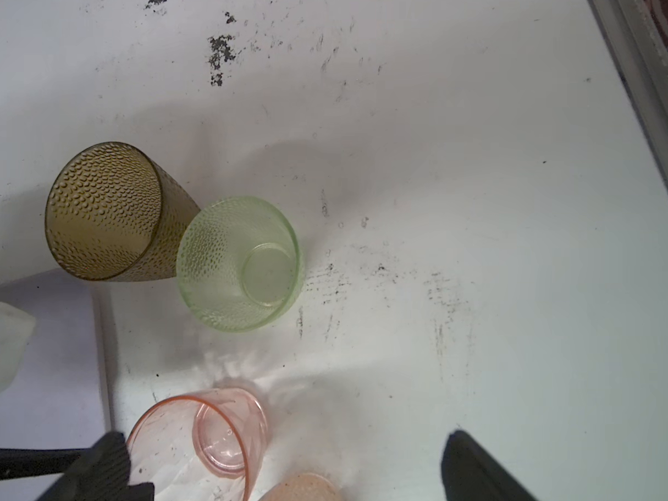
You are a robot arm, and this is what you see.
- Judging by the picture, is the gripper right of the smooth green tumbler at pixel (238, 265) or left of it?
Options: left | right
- right
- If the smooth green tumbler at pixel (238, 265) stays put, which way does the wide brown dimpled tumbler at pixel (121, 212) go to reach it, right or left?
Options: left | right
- right
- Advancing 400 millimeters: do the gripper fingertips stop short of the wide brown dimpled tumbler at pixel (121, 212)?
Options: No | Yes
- No
